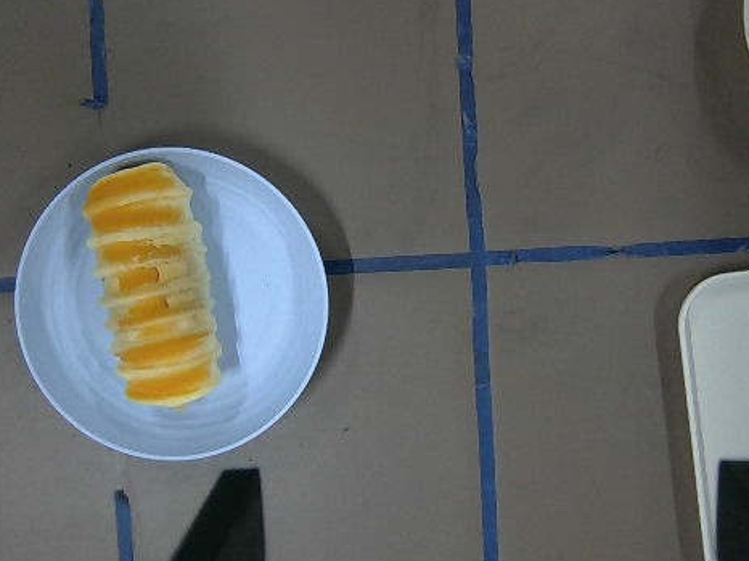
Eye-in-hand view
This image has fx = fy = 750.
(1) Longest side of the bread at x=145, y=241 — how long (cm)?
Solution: Probably 15.0 centimeters.
